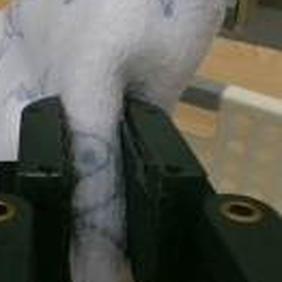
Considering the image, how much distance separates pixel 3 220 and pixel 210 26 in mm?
66

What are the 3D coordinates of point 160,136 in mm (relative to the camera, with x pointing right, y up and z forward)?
(3, 1, 89)

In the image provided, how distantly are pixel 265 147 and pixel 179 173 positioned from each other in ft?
0.604

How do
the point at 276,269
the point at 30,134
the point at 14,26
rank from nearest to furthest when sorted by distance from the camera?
the point at 276,269 → the point at 30,134 → the point at 14,26

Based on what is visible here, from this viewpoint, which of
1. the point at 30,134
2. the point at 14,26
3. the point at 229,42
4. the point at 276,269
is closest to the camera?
the point at 276,269

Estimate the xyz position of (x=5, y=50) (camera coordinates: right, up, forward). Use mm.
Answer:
(-48, 32, 159)

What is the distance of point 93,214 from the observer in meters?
0.092

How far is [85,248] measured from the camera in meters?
0.091

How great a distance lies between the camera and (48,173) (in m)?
0.076

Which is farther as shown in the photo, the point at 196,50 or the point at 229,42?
the point at 229,42

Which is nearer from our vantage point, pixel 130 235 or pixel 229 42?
pixel 130 235

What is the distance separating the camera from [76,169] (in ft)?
0.307

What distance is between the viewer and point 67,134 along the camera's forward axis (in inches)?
3.75

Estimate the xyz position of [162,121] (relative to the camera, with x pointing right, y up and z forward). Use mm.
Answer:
(4, 4, 95)

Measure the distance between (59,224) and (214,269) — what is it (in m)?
0.025

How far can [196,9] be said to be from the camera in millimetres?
105

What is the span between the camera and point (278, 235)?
0.232ft

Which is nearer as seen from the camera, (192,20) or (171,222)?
(171,222)

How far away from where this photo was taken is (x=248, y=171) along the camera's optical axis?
0.881 feet

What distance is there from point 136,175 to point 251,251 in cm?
2.8

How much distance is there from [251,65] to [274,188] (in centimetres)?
15.8

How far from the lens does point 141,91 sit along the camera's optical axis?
0.109 meters

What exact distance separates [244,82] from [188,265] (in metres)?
0.316
